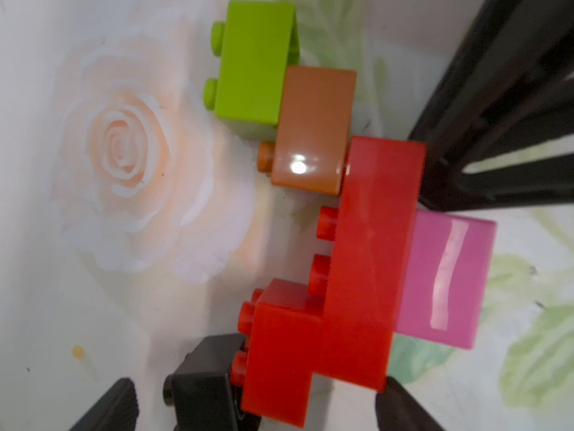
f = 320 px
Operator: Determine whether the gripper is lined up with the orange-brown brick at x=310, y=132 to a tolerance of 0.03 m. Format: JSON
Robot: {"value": false}
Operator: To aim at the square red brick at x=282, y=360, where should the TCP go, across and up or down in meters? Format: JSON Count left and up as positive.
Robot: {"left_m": -0.007, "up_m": 0.009}
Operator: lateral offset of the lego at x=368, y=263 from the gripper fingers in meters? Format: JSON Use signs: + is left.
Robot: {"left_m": -0.031}
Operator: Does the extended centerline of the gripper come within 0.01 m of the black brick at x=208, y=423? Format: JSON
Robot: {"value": false}
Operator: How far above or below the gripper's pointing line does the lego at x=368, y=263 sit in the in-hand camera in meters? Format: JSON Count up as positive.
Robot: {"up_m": 0.038}
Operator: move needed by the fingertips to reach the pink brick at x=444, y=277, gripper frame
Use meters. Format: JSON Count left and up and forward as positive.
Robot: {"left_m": -0.052, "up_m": 0.035, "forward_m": 0.009}
